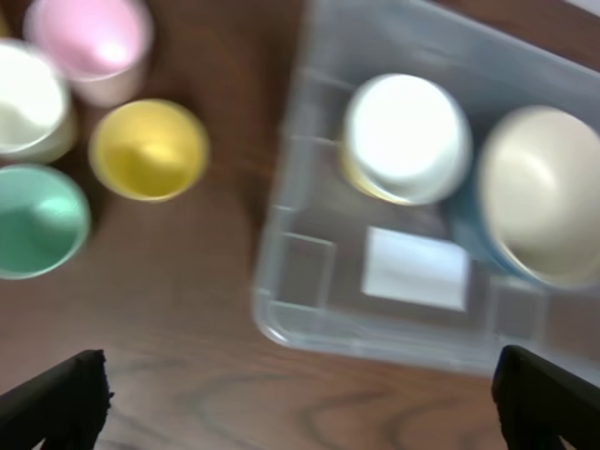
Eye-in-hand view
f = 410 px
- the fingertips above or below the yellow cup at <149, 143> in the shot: below
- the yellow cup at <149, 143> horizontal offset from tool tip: 5.1in left
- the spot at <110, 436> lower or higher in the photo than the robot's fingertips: lower
